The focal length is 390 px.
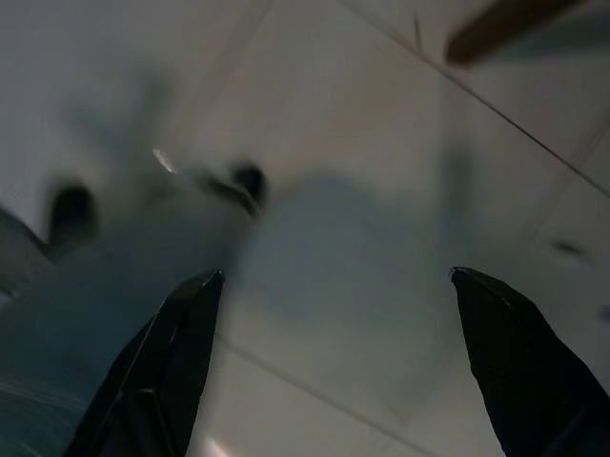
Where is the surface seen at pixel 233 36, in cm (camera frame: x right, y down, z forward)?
(-10.4, -27.8, 57.0)

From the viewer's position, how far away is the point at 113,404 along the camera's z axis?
0.215ft

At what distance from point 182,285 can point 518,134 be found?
688 millimetres

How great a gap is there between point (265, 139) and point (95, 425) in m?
0.56

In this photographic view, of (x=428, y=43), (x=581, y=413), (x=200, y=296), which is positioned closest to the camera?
(x=581, y=413)

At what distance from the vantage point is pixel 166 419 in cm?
7.3

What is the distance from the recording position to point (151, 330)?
0.266 ft

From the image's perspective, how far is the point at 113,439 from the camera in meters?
0.06

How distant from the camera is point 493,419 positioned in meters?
0.09

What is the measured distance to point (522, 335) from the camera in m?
0.08

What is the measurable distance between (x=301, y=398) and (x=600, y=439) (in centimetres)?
70.9

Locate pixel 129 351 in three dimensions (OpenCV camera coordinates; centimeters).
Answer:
(-3.5, 2.6, 7.7)

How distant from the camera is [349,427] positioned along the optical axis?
72.7 centimetres

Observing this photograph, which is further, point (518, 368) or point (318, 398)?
point (318, 398)

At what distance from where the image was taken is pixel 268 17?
0.57m

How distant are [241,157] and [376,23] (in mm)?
286

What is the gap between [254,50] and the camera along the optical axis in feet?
1.88

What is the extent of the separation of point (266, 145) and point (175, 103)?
5.86 inches

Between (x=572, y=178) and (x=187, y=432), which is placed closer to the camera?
(x=187, y=432)

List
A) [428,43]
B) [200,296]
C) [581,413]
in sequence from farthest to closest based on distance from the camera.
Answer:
[428,43] > [200,296] > [581,413]

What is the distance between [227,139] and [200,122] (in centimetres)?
4.7

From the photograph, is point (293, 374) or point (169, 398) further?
point (293, 374)

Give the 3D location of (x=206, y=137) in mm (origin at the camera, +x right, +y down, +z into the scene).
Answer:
(-148, -131, 584)
